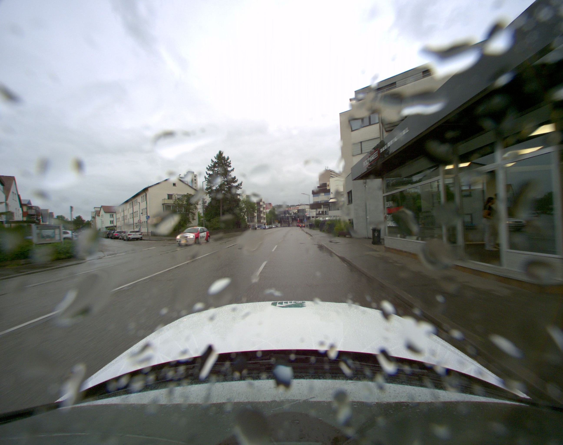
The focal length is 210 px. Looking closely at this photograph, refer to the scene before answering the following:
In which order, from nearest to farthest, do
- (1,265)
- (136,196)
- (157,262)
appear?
(157,262) < (1,265) < (136,196)

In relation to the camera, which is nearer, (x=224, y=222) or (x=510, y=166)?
(x=510, y=166)

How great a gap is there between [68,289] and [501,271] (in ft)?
32.3

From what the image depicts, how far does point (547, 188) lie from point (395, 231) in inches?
189

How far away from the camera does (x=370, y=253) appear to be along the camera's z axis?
332 inches

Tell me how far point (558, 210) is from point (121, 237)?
137ft

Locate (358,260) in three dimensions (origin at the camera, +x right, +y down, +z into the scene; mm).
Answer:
(2560, 1356, 7431)

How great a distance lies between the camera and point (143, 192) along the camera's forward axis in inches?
1672

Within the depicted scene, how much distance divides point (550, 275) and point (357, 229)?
16633 millimetres

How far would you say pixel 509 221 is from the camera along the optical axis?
4476 mm

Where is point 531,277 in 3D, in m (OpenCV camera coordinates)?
(4.29, 0.96, 3.67)

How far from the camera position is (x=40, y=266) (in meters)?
11.1

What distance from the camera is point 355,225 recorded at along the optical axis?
793 inches

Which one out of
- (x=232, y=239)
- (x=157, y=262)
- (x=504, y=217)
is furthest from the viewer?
(x=232, y=239)

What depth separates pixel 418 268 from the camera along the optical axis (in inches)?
222

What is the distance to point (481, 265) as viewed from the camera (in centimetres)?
462

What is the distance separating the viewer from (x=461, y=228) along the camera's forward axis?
552 cm

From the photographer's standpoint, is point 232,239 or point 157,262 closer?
point 157,262

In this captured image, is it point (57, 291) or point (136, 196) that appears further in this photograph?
point (136, 196)

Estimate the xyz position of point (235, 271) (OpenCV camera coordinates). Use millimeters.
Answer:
(-1570, 1574, 6690)

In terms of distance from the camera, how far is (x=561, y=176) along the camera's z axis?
3512 millimetres

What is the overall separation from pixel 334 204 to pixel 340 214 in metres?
3.11

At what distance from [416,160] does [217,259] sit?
27.5 feet
